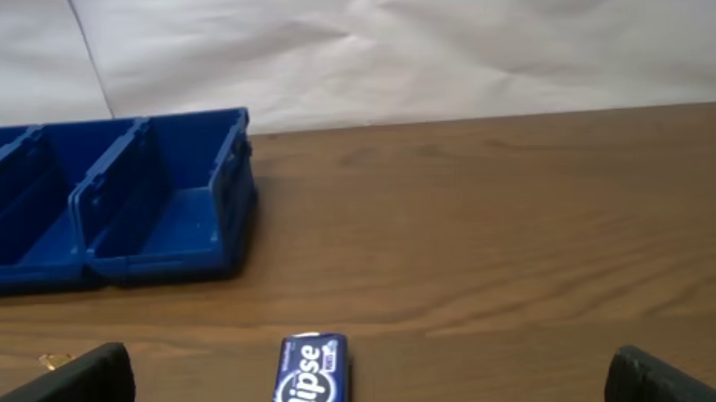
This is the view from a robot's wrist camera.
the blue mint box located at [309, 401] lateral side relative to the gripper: Left.
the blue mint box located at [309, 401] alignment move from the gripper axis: 0.035 m left, 0.143 m down.
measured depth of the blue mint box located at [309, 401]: 0.258 m.
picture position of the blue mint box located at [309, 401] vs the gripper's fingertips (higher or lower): Lower.
